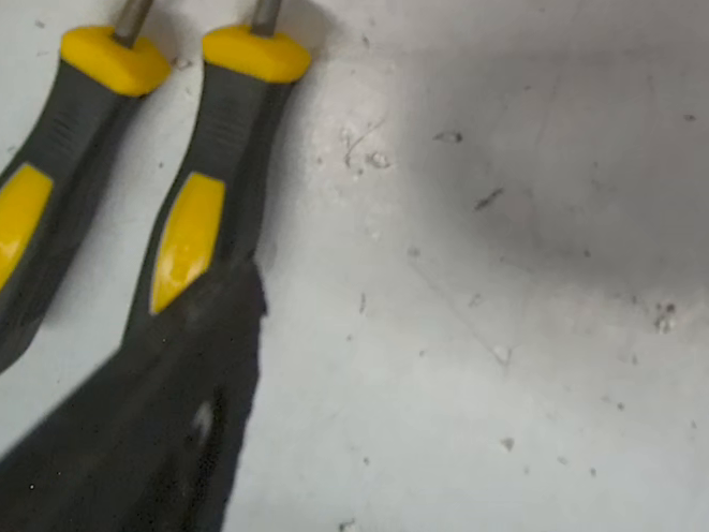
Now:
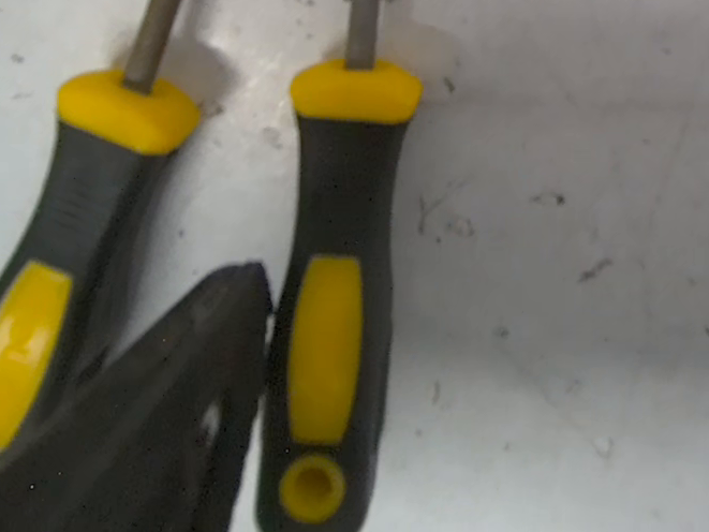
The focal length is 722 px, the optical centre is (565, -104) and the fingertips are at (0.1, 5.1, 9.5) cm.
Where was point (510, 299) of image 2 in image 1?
[420, 223]
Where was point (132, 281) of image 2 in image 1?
[101, 194]
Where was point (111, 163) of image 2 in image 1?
[95, 98]
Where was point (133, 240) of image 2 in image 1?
[104, 162]
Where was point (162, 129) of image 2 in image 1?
[136, 76]
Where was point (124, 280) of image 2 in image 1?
[96, 192]
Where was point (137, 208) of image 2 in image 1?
[111, 137]
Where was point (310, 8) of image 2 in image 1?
out of view
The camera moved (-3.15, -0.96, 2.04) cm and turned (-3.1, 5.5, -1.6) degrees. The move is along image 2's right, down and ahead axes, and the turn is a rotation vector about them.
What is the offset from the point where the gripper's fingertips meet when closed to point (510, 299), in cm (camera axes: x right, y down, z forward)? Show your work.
Match in image 1: (420, 223)
Lens distortion: small
Corrected for the turn = (420, 223) rotated by (3.1, -5.5, 1.6) degrees = (342, 179)
Shift in x = 342 − 510 = -168 px
Pixels from centre = 342 − 565 = -223 px
Depth = (focal length × move right − pixels from centre × move ahead) ÷ shift = (722 × (-3.15) − (-223) × 2.04) ÷ (-168) = (-2274.3 − (-454.92)) ÷ (-168) = -1819.38 ÷ (-168) = 10.8 cm
Right of the camera ≈ -0.8 cm
Down from the camera ≈ 5.6 cm
Offset = (right, down, depth) − fingertips = (-0.8, 5.6, 10.8) − (0.1, 5.1, 9.5) = (-0.9, 0.5, 1.3) cm
Would the fingertips close on that exact spot? maybe
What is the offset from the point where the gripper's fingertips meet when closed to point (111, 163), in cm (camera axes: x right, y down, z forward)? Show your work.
Match in image 1: (95, 98)
Lens distortion: small
Corrected for the turn = (95, 98) rotated by (3.1, -5.5, 1.6) degrees = (-8, 54)
Shift in x = -8 − 111 = -119 px
Pixels from centre = -8 − 565 = -573 px
Depth = (focal length × move right − pixels from centre × move ahead) ÷ shift = (722 × (-3.15) − (-573) × 2.04) ÷ (-119) = (-2274.3 − (-1168.92)) ÷ (-119) = -1105.38 ÷ (-119) = 9.3 cm
Right of the camera ≈ -5.8 cm
Down from the camera ≈ 3.2 cm
Offset = (right, down, depth) − fingertips = (-5.8, 3.2, 9.3) − (0.1, 5.1, 9.5) = (-5.9, -1.9, -0.2) cm
Would the fingertips close on that exact spot? no
